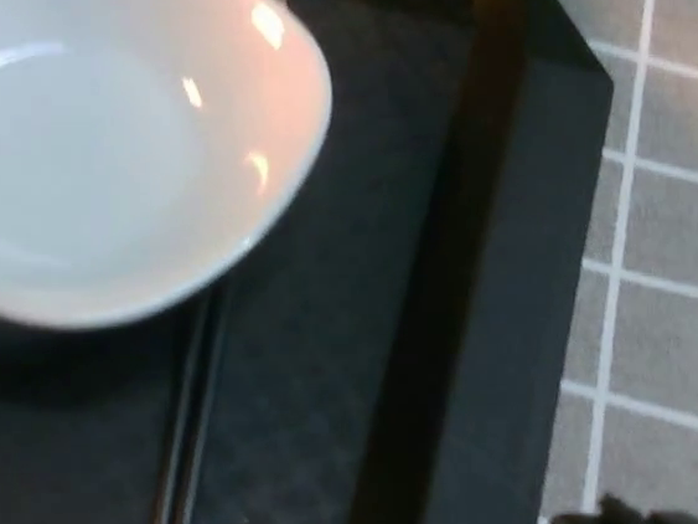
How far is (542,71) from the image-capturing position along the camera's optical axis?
0.337m

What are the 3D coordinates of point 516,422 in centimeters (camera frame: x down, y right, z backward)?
(3.9, 4.0, -27.5)

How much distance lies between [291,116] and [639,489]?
0.137 meters

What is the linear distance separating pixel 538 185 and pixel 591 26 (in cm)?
10.4

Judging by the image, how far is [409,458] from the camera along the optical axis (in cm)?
27.9

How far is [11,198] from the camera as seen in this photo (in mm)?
310

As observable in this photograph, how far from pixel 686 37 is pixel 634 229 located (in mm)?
83

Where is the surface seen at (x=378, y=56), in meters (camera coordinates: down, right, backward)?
(-0.066, 0.009, -0.368)

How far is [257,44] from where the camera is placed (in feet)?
1.066

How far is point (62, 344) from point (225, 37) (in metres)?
0.102

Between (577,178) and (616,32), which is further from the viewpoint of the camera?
(616,32)

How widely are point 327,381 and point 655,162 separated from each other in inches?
5.26

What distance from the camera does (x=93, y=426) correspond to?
28.7cm

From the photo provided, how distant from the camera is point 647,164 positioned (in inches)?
14.46

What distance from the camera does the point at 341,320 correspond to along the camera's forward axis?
317 mm

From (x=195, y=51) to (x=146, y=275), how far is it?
8.1 centimetres

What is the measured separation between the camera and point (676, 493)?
310mm

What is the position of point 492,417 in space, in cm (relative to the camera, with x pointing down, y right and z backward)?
(3.7, 3.4, -27.5)

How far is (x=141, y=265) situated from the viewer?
29.7 centimetres

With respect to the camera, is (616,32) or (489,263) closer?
(489,263)
